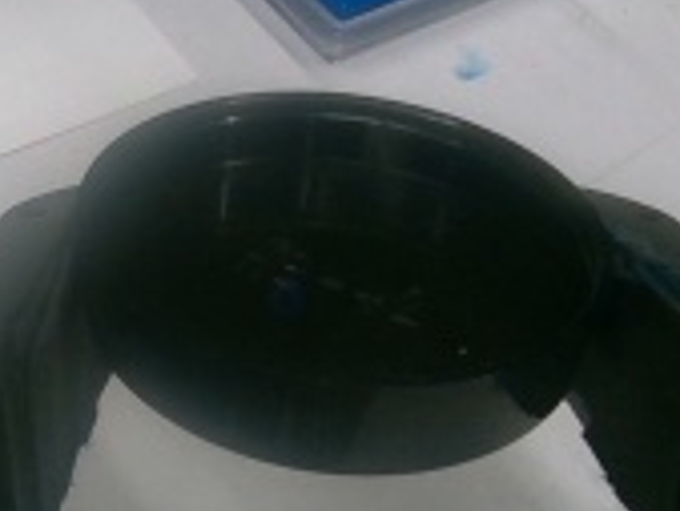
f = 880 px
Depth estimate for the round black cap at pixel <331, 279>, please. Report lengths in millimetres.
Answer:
90 millimetres.
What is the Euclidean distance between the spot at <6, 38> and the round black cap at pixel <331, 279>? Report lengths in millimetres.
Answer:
The distance is about 162 millimetres.
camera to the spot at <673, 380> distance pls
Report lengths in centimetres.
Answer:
About 7.5 centimetres from the camera.
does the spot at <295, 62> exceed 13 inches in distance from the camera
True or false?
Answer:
False.
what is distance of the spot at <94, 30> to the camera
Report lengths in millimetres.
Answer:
Maybe 223 millimetres.
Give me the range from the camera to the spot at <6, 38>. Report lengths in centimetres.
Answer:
Maybe 21.5 centimetres.
